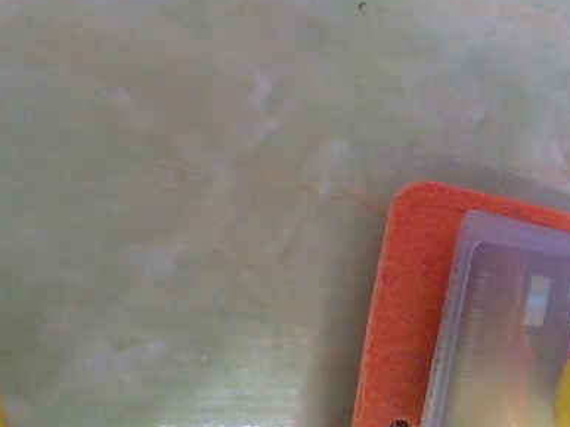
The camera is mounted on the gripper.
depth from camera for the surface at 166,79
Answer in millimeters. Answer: Roughly 100 millimeters from the viewpoint.
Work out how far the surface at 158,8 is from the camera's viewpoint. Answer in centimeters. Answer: That's 9.8 centimeters.
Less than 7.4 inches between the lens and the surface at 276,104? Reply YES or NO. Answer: YES.
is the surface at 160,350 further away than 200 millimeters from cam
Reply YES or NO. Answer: NO.
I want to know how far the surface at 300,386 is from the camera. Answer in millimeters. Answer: The surface at 300,386 sits about 119 millimeters away.
